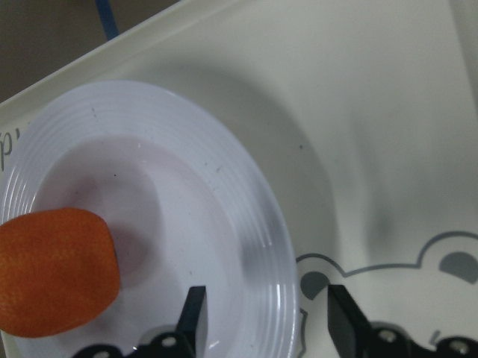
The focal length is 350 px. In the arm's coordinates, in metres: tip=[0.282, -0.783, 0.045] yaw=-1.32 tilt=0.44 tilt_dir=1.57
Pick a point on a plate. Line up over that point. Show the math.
Plate: pixel (125, 151)
Spot straight below the gripper: (278, 292)
Offset right in the picture ≈ -0.092 m
Offset up in the picture ≈ 0.075 m
Picture right, in the arm's axes = (cos(yaw), sin(yaw)) = (cos(-1.32), sin(-1.32)) = (0.248, -0.969)
Picture up, in the arm's axes = (-sin(yaw), cos(yaw)) = (0.969, 0.248)
Move = offset right × picture right + offset up × picture up = -0.092 × (0.248, -0.969) + 0.075 × (0.969, 0.248) = (0.050, 0.108) m
New position = tip + move = (0.282, -0.783) + (0.050, 0.108) = (0.332, -0.675) m
Distance to move = √(0.050² + 0.108²) = 0.119 m
Already lined up (within 0.02 m)? 0.119 ≥ 0.02, so no
